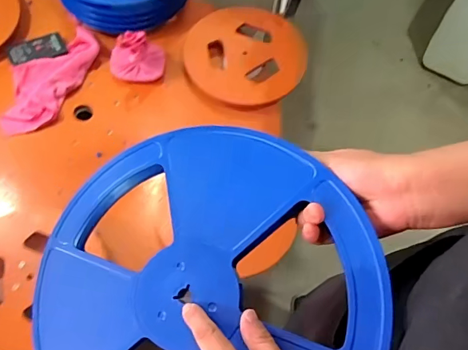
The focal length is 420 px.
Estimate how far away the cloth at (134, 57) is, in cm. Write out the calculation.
Edge pixels: (110, 57), (165, 57)
Physical size ≈ 12.2 cm
Size in the image = 165 − 110 = 55 px
Depth = focal length × physical size ÷ size in the image = 420 × 12.2 ÷ 55 = 93.2 cm
